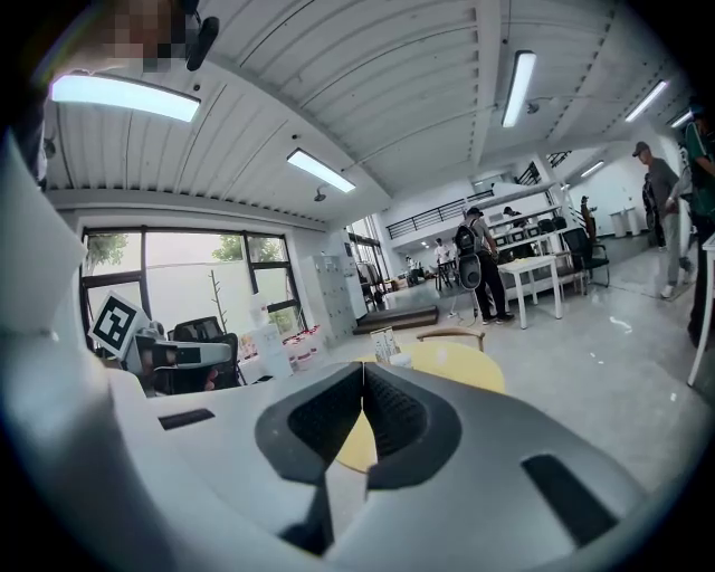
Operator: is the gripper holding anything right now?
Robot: no, its jaws are closed together with nothing visible between them.
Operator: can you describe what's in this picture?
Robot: it's a fisheye view past a grey and black gripper into a bright, white workshop-like room with a round yellow table, big windows, and several people standing around in the background.
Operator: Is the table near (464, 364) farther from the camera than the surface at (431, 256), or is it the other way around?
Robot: The surface at (431, 256) sits farther back.
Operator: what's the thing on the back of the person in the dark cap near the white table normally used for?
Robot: carrying belongings
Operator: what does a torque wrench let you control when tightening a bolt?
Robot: how much twisting force is applied
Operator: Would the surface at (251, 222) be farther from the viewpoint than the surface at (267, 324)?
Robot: Yes
